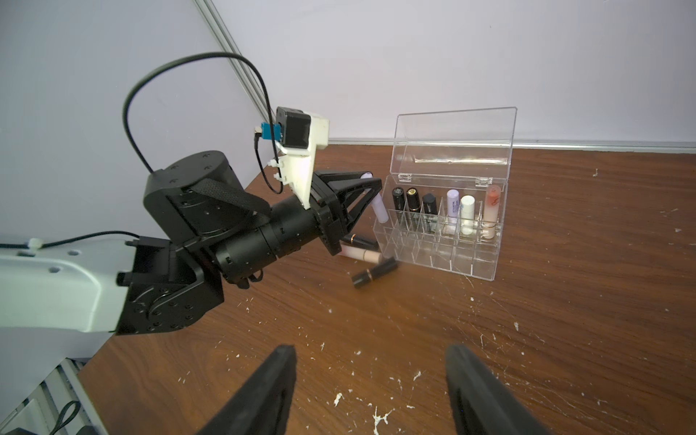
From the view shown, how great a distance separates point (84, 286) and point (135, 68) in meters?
0.574

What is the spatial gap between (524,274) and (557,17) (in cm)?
36.1

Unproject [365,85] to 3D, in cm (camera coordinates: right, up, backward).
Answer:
(1.4, 29.7, -58.0)

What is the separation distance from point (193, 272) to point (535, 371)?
1.265 feet

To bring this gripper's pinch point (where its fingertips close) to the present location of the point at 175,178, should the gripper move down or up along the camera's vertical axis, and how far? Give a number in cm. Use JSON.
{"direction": "up", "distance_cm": 8.2}

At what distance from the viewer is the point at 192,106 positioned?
2.057 ft

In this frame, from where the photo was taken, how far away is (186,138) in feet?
2.051

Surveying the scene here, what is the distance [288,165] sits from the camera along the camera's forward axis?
0.255m

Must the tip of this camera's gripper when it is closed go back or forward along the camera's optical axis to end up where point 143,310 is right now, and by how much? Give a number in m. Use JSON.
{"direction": "forward", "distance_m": 0.112}

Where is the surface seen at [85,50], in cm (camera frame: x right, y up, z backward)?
(-52.4, 29.9, -46.4)

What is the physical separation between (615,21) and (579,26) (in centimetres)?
3.9

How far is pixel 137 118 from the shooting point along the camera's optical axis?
541 mm

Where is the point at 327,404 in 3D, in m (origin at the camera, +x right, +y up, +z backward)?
(-0.043, -0.230, -0.322)

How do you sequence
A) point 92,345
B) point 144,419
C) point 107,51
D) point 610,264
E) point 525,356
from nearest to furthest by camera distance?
1. point 525,356
2. point 610,264
3. point 144,419
4. point 107,51
5. point 92,345

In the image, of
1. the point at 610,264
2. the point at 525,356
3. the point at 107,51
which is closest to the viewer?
the point at 525,356

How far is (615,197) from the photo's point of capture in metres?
0.395

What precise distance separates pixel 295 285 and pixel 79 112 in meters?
0.525

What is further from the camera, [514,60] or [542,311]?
[514,60]

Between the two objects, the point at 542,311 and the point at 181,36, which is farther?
the point at 181,36

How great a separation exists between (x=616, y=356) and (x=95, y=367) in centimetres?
84.0

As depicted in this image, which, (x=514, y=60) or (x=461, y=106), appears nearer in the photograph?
(x=514, y=60)

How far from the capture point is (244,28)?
0.622 m

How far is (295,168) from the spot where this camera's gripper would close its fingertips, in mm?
198

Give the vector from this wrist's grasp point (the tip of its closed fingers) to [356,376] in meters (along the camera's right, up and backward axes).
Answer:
(-0.005, -0.151, -0.239)

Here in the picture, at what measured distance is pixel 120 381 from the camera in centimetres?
43.9

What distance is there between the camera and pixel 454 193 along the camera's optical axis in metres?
0.372

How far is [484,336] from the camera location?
12.64 inches
